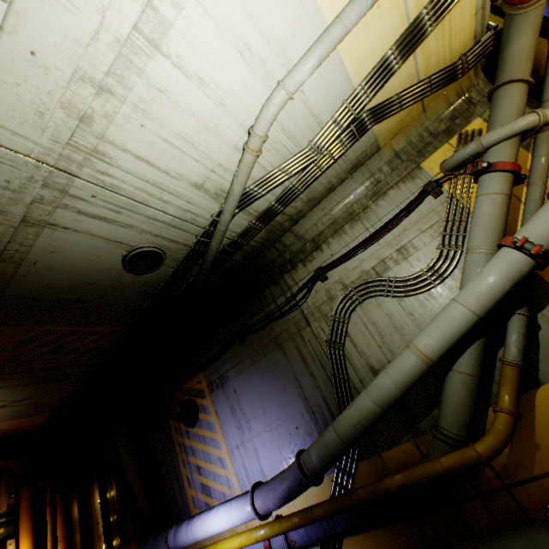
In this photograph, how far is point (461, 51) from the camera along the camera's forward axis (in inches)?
195

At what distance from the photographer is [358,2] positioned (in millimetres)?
3426

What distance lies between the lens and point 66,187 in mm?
3922

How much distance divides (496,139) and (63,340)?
10.0 meters

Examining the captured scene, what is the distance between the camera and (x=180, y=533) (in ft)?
20.9

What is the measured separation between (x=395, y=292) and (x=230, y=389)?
17.1ft

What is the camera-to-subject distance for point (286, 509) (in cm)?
633

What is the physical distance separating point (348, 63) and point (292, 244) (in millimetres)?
4069

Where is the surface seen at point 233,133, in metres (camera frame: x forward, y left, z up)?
(4.35, 0.65, 2.24)

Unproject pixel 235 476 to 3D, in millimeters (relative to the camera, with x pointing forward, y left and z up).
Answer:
(7238, 1029, -5327)

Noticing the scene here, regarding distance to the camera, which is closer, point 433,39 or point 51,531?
point 433,39

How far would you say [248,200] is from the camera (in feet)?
17.9

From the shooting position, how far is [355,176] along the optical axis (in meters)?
6.51

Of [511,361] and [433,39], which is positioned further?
[433,39]

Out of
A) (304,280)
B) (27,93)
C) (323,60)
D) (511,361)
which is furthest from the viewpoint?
(304,280)

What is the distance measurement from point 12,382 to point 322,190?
31.0 feet

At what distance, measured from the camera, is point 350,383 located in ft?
19.8

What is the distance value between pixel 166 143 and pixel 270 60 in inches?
72.7

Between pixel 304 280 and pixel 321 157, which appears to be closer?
pixel 321 157

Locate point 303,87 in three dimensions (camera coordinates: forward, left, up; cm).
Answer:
(423, -44, 289)

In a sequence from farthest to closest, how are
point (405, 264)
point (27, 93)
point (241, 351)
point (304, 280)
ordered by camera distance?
point (241, 351), point (304, 280), point (405, 264), point (27, 93)

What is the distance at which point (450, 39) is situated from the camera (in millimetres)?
4680

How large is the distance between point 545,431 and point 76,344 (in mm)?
9851
